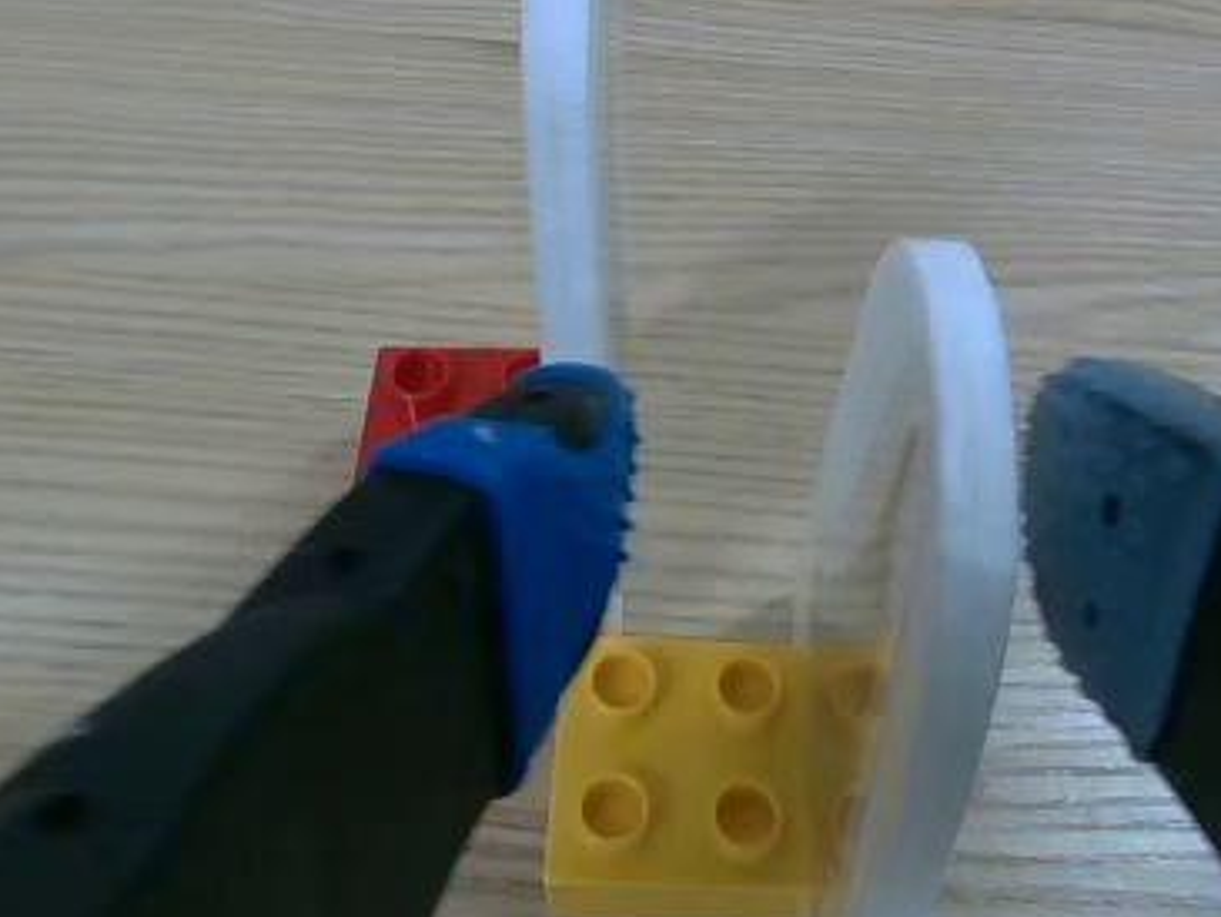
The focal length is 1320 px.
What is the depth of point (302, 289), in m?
0.220
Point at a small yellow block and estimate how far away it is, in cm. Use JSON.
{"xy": [684, 824], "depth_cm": 15.1}
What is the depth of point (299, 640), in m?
0.087
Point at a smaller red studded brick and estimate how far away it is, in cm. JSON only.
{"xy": [423, 383], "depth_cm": 18.8}
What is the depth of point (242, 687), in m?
0.082
